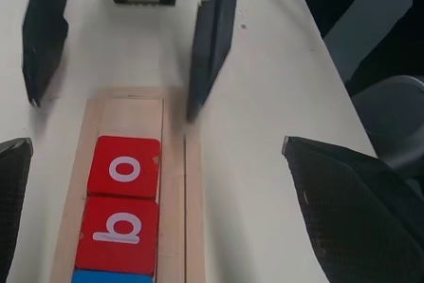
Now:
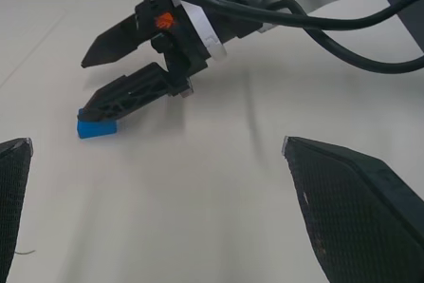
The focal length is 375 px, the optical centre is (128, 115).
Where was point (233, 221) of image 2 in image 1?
[102, 45]
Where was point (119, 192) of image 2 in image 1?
out of view
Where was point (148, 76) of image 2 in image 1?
moved
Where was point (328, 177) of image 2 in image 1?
on the gripper
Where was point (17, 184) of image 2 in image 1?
on the gripper
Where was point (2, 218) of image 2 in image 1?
on the gripper
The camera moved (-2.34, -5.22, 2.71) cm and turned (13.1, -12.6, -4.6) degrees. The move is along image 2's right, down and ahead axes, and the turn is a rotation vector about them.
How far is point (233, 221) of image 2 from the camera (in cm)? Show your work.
Match in image 1: (102, 45)
Lens distortion: small
Corrected for the turn = (102, 45) rotated by (-13.1, 12.6, 4.6) degrees = (187, 133)
Parallax in y = 133 - 221 = -88 px
Pixels from centre = 133 - 115 = 18 px
Depth = (focal length × move down - pixels from centre × move ahead) / parallax = (375 × (-5.22) - 18 × 2.71) / (-88) = (-1957.5 - 48.78) / (-88) = -2006.28 / (-88) = 22.8 cm
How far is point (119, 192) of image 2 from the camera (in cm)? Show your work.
Match in image 1: out of view, so can't triangulate
Estimated depth ≈ 25.9 cm
